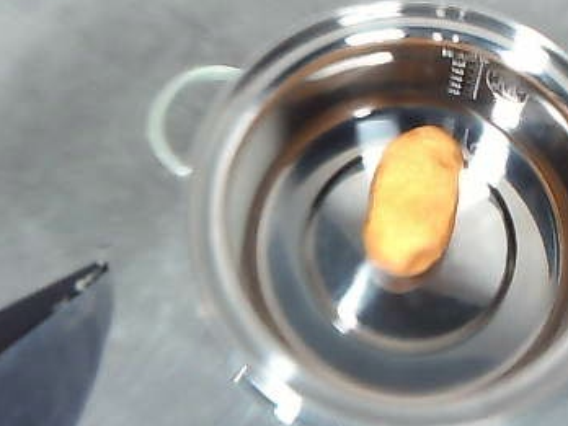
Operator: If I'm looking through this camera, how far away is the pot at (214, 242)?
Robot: 39.2 centimetres.
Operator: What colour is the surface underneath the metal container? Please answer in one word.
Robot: Grey
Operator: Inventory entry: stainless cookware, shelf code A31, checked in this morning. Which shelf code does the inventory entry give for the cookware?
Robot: The entry gives the shelf code as A31.
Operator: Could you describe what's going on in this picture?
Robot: A shiny metal pot sits on a grey surface, seen from above, with an oblong orange-brown object resting inside it. A dark, pointed gripper part reaches in from the lower left. Nothing is being held at the moment.
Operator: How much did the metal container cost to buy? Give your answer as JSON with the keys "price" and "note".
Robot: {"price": null, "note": "The photo doesn't show what it cost."}
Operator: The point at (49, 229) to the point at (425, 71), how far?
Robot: 28.8 centimetres.
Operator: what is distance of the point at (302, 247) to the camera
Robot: 48.0 centimetres.
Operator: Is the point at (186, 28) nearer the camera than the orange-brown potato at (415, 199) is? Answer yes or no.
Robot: No.
